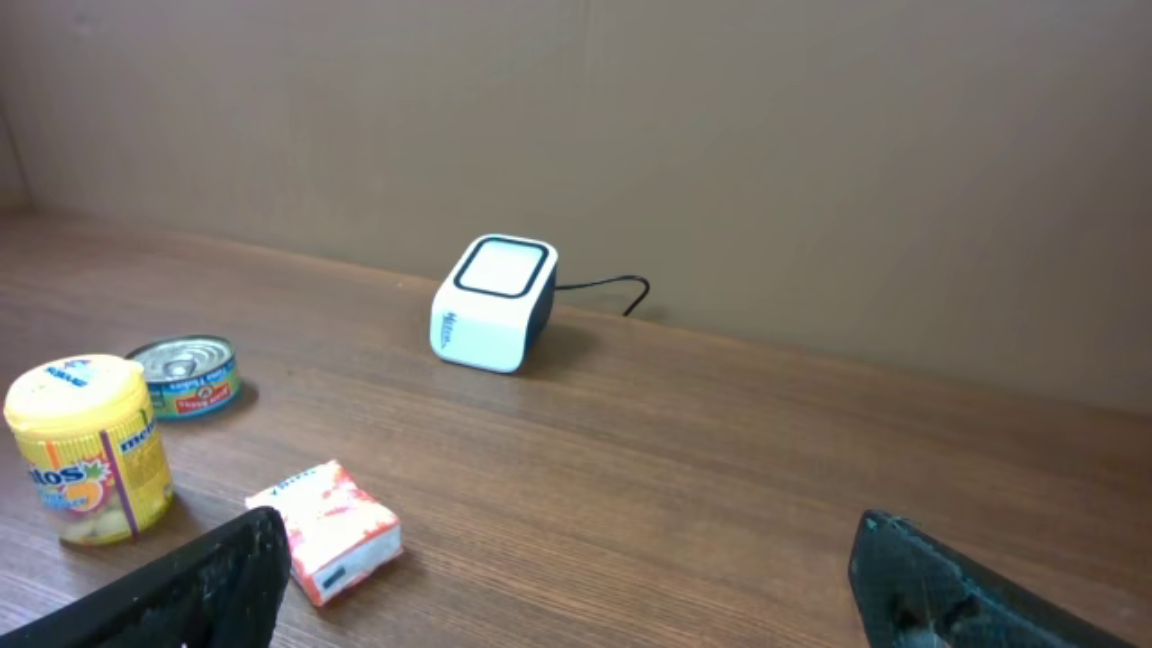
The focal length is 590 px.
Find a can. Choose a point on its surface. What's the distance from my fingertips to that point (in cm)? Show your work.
Where the fingertips would meet: pixel (569, 536), depth ≈ 9.5 cm
Can: pixel (78, 404), depth ≈ 29.0 cm
Ahead = object depth − fingertip depth = 29.0 − 9.5 = 19.5 cm
Right of the fingertips ≈ -24.7 cm
Down from the fingertips ≈ 0.6 cm
Distance = √(ahead² + right² + down²) = √(19.5² + (-24.7)² + 0.6²) = 31.5 cm
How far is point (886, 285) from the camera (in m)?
0.564
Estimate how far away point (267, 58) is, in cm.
66.9
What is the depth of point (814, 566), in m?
0.342
